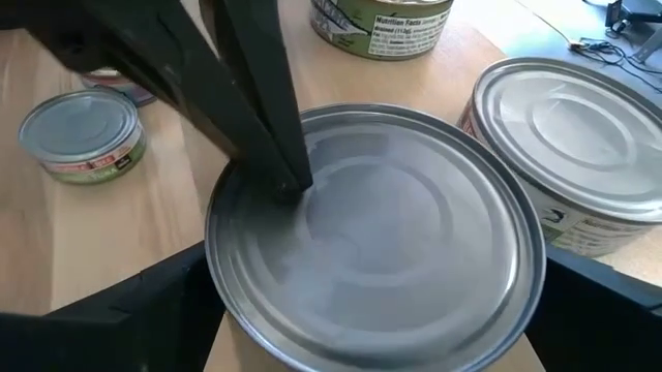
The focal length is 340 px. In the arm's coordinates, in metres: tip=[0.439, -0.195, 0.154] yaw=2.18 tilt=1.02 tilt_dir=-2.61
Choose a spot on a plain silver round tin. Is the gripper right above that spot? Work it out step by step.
Plain silver round tin: pixel (372, 233)
Where the gripper would land: (369, 243)
Gap right in the picture ~ -0.003 m
Gap up in the picture ~ -0.006 m (as if seen from straight overhead; perspective puts the point's pixel above the landing spot)
Picture right, in the arm's axes = (cos(yaw), sin(yaw)) = (cos(2.18), sin(2.18)) = (-0.572, 0.820)
Picture up, in the arm's axes = (-sin(yaw), cos(yaw)) = (-0.820, -0.572)
Move = gap right * picture right + gap up * picture up = -0.003 * (-0.572, 0.820) + (-0.006) * (-0.820, -0.572) = (0.007, 0.001) m
Goal = tip + move = (0.439, -0.195) + (0.007, 0.001) = (0.446, -0.194) m
Distance to move = sqrt(0.007**2 + 0.001**2) = 0.007 m
Lined up (within 0.02 m)? 0.007 < 0.02, so yes
